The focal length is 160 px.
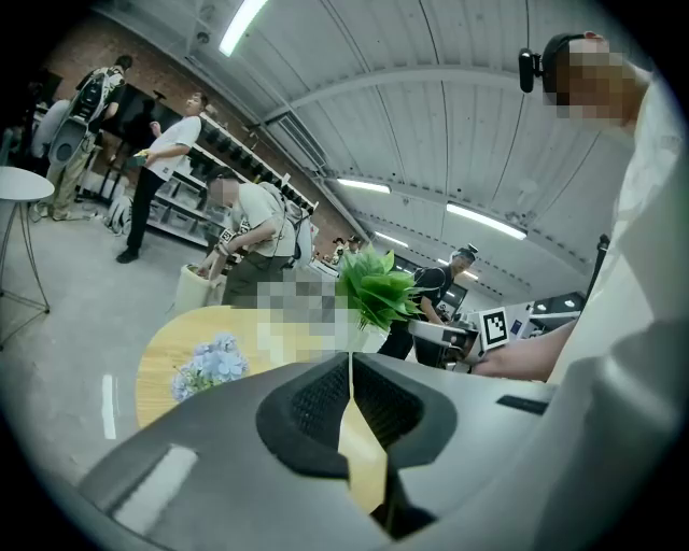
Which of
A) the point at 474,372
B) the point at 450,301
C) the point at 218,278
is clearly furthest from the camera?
the point at 450,301

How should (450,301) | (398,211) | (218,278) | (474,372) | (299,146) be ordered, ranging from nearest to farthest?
(474,372)
(218,278)
(299,146)
(398,211)
(450,301)

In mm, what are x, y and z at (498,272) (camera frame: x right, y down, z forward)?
(3853, -25, 3252)

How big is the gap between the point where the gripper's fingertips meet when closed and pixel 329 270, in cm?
231.8

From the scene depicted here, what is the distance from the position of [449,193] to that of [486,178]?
2.415ft

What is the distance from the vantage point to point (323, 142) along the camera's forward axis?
2.66 meters

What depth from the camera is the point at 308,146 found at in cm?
265.8

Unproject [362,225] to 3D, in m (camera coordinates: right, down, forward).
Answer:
(0.511, -1.620, 5.308)

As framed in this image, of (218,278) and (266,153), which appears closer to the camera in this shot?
(218,278)

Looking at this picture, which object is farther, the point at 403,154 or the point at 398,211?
the point at 398,211

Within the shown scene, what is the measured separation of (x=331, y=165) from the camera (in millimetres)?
3367

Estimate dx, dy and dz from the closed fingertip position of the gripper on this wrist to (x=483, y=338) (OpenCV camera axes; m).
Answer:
(0.220, 0.055, 0.104)

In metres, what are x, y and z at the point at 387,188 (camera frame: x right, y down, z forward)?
(0.696, -1.481, 2.609)

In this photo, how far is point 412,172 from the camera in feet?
7.62

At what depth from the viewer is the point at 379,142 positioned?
206.5 cm

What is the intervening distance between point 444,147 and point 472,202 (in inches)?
41.01

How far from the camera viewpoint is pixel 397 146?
1.97m

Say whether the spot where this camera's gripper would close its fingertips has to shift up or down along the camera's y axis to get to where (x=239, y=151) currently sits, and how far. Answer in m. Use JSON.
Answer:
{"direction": "up", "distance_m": 2.006}

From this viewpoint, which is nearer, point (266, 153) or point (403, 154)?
point (403, 154)

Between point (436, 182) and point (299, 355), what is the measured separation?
9.551 ft

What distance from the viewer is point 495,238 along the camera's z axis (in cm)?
238.1

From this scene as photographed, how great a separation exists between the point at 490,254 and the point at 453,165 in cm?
240.6

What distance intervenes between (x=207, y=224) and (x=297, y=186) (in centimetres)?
227.1

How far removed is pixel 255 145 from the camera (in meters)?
2.25

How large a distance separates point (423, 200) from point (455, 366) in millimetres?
2998

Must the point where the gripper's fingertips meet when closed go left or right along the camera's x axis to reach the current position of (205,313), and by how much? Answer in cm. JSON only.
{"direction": "left", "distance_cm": 37.5}

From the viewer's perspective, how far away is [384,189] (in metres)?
2.66
